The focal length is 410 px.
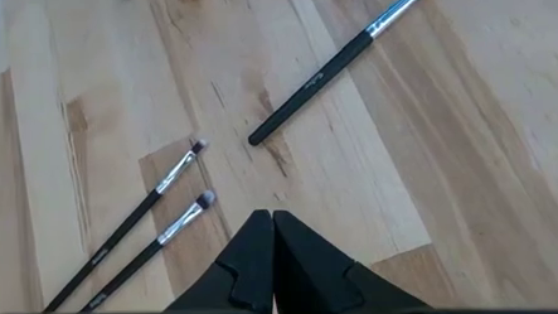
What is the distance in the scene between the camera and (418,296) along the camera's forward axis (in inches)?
7.29

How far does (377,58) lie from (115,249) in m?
0.18

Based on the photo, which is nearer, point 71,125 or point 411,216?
point 411,216

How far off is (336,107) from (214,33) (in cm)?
9.1

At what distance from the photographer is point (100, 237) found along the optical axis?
0.23 meters

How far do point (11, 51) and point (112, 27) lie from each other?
9.4 centimetres

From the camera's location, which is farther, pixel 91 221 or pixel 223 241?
pixel 91 221

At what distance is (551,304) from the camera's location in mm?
173

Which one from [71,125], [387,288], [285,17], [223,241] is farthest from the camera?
[71,125]

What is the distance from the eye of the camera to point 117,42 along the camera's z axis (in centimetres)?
26.7

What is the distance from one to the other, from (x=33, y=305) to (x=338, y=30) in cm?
24.3

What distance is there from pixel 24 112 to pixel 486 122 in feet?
0.95

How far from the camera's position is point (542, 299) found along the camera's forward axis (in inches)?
6.85

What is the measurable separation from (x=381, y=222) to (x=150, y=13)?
0.20 m

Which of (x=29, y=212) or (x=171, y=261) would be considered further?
(x=29, y=212)

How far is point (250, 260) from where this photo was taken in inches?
2.92

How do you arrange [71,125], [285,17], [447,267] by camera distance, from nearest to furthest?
[447,267]
[285,17]
[71,125]

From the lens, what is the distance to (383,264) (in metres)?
0.19

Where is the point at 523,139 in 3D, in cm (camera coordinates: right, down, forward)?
(10.6, -0.8, 19.0)

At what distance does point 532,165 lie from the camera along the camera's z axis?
7.34 inches

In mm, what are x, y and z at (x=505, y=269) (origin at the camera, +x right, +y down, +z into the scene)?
(94, 47, 179)

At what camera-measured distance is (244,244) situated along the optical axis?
8.1 cm

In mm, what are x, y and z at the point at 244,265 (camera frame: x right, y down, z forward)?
(-6, 19, 72)
